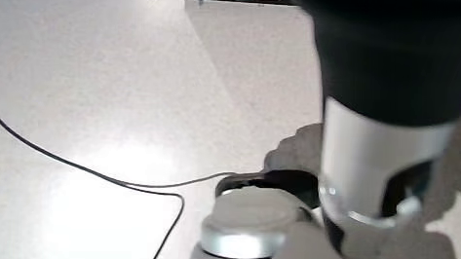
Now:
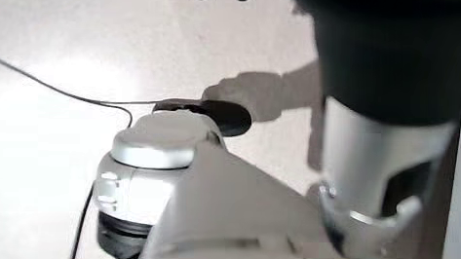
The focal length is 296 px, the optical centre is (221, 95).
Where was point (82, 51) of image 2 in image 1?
[138, 137]
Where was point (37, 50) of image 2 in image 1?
[96, 143]
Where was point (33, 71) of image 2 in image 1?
[94, 166]
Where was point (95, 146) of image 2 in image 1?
[160, 239]
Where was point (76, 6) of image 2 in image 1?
[129, 94]
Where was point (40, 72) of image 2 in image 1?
[100, 165]
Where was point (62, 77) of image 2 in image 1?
[121, 167]
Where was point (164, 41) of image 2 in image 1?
[216, 114]
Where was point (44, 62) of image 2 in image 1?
[103, 154]
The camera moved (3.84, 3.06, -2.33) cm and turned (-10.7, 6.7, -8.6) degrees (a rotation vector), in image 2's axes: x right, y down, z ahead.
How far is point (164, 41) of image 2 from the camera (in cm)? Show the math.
In image 1: (216, 114)
Lens distortion: small
With the camera's turn undone = (216, 114) rotated by (10.7, -6.7, 8.6) degrees = (182, 55)
Shift in x = 182 - 164 = 18 px
Pixels from centre = 182 - 221 = -39 px
Depth = (focal length · move right - pixels from centre · move ahead) / shift = (296 · 3.84 - (-39) · (-2.33)) / 18 = (1136.64 - 90.87) / 18 = 1045.77 / 18 = 58.1 cm
